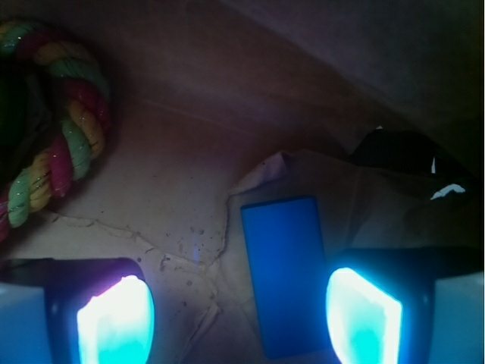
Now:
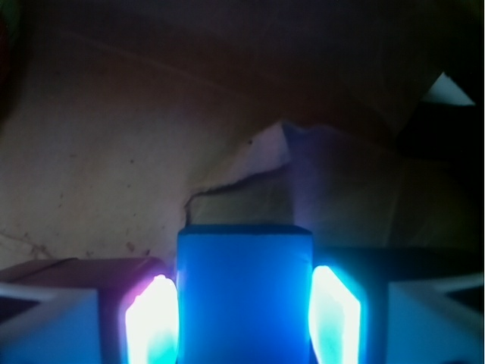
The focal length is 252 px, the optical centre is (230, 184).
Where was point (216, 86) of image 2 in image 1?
[239, 129]
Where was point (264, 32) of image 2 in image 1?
[267, 96]
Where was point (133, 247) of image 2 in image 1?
[194, 229]
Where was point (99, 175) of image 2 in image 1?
[172, 187]
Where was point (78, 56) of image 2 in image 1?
[152, 113]
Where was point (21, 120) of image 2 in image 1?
[119, 155]
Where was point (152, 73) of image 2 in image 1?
[200, 122]
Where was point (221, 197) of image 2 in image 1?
[246, 197]
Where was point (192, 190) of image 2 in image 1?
[229, 193]
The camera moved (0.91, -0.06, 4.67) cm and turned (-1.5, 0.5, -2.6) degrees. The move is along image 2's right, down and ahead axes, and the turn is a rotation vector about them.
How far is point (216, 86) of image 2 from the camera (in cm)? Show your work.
Same point in image 1: (239, 129)
Lens distortion: small
Corrected for the turn = (239, 129) rotated by (1.5, -0.5, 2.6) degrees = (239, 122)
Disparity in y = 122 − 86 = 36 px
Pixels from centre = 122 − 184 = -62 px
Depth = (focal length × move down − pixels from centre × move ahead) / disparity = (252 × (-0.06) − (-62) × 4.67) / 36 = (-15.12 − (-289.54)) / 36 = 274.42 / 36 = 7.6 cm
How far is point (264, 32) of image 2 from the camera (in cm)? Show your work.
Same point in image 1: (267, 96)
Lens distortion: small
Corrected for the turn = (267, 96) rotated by (1.5, -0.5, 2.6) degrees = (269, 90)
Disparity in y = 90 − 32 = 58 px
Pixels from centre = 90 − 184 = -94 px
Depth = (focal length × move down − pixels from centre × move ahead) / disparity = (252 × (-0.06) − (-94) × 4.67) / 58 = (-15.12 − (-438.98)) / 58 = 423.86 / 58 = 7.3 cm
